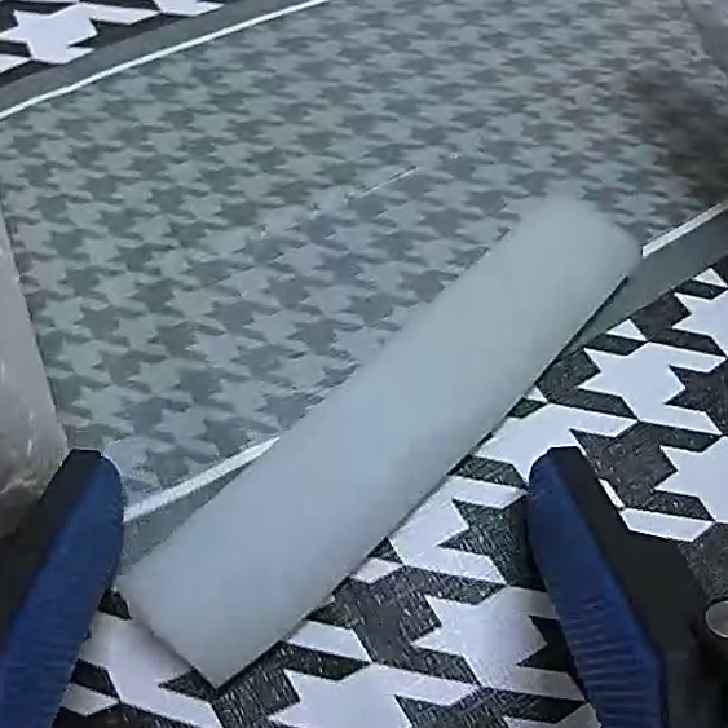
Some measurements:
From this photo, how wide is the large white foam block at 261,554? Roughly is fine.
=> 2 centimetres.
What depth does the camera see the large white foam block at 261,554 at? Roughly is fine.
=> 11 centimetres.
